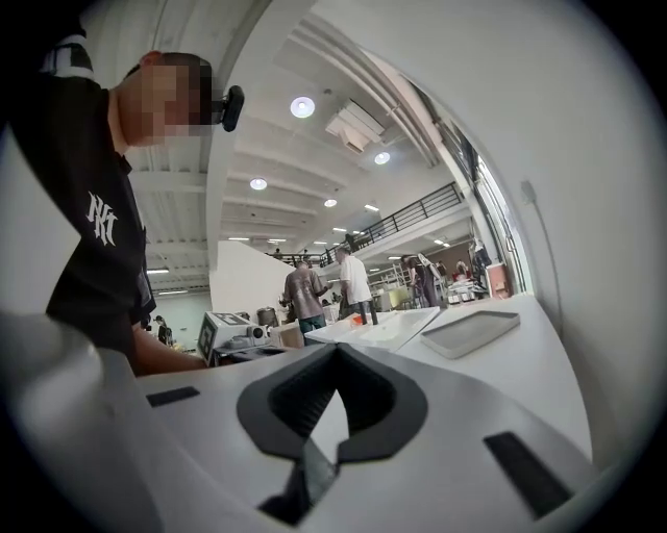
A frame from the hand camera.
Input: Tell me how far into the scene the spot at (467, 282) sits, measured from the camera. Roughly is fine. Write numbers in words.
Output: three hundred eleven centimetres
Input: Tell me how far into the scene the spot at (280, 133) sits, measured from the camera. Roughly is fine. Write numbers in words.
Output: three hundred twenty-six centimetres
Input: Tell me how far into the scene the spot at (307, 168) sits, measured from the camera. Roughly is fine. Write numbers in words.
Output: four hundred forty-eight centimetres
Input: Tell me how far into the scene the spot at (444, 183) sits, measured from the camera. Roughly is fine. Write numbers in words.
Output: four hundred thirty-eight centimetres
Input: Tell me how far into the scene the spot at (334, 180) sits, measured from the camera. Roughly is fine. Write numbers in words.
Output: five hundred twenty-one centimetres
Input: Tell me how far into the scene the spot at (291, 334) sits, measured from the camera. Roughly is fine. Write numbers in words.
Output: two hundred fifty-one centimetres
